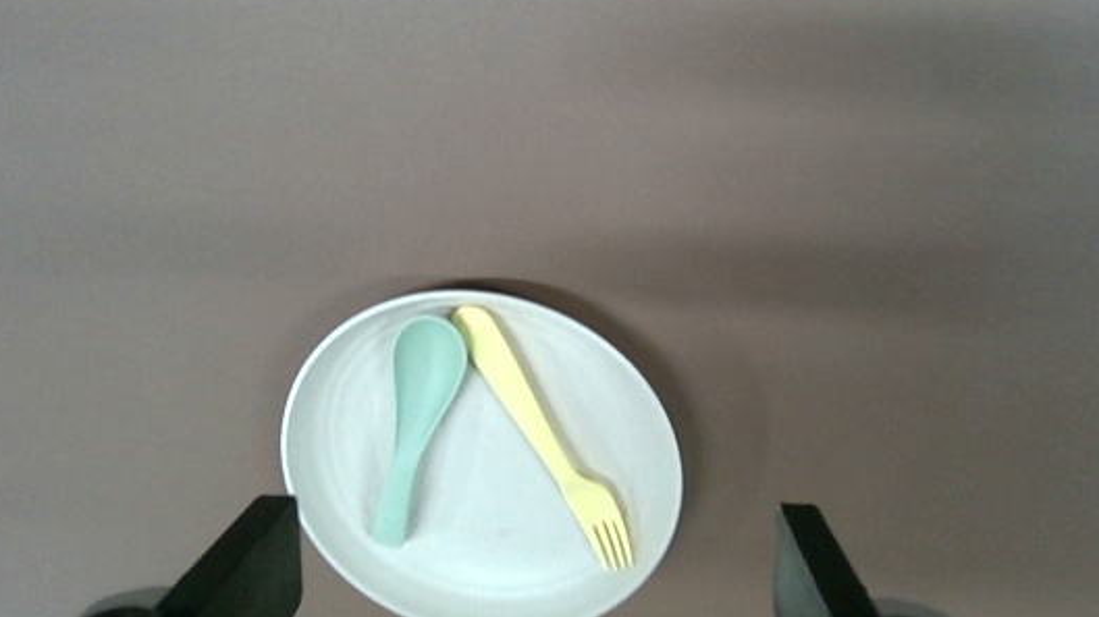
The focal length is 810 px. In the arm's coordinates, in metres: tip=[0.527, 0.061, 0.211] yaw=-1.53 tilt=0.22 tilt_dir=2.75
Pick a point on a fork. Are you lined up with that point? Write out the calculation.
Fork: at (591, 499)
Going straight down, the gripper lands at: (611, 243)
Gap right in the image ≈ -0.012 m
Gap up in the image ≈ -0.135 m
Image right, in the arm's axes = (cos(yaw), sin(yaw)) = (cos(-1.53), sin(-1.53)) = (0.041, -0.999)
Image up, in the arm's axes = (-sin(yaw), cos(yaw)) = (0.999, 0.041)
Move = gap right × image right + gap up × image up = -0.012 × (0.041, -0.999) + (-0.135) × (0.999, 0.041) = (-0.135, 0.006) m
Target = tip + move = (0.527, 0.061) + (-0.135, 0.006) = (0.392, 0.067) m
Distance to move = √((-0.135)² + 0.006²) = 0.135 m
Lined up (within 0.02 m)? 0.135 ≥ 0.02, so no
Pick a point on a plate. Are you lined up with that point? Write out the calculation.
Plate: at (497, 566)
Going straight down, the gripper lands at: (611, 243)
Gap right in the image ≈ -0.064 m
Gap up in the image ≈ -0.185 m
Image right, in the arm's axes = (cos(yaw), sin(yaw)) = (cos(-1.53), sin(-1.53)) = (0.041, -0.999)
Image up, in the arm's axes = (-sin(yaw), cos(yaw)) = (0.999, 0.041)
Move = gap right × image right + gap up × image up = -0.064 × (0.041, -0.999) + (-0.185) × (0.999, 0.041) = (-0.187, 0.056) m
Target = tip + move = (0.527, 0.061) + (-0.187, 0.056) = (0.340, 0.117) m
Distance to move = √((-0.187)² + 0.056²) = 0.195 m
Lined up (within 0.02 m)? 0.195 ≥ 0.02, so no
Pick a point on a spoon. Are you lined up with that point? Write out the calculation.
Spoon: at (429, 347)
Going straight down, the gripper lands at: (611, 243)
Gap right in the image ≈ -0.085 m
Gap up in the image ≈ -0.047 m
Image right, in the arm's axes = (cos(yaw), sin(yaw)) = (cos(-1.53), sin(-1.53)) = (0.041, -0.999)
Image up, in the arm's axes = (-sin(yaw), cos(yaw)) = (0.999, 0.041)
Move = gap right × image right + gap up × image up = -0.085 × (0.041, -0.999) + (-0.047) × (0.999, 0.041) = (-0.050, 0.083) m
Target = tip + move = (0.527, 0.061) + (-0.050, 0.083) = (0.477, 0.144) m
Distance to move = √((-0.050)² + 0.083²) = 0.097 m
Lined up (within 0.02 m)? 0.097 ≥ 0.02, so no
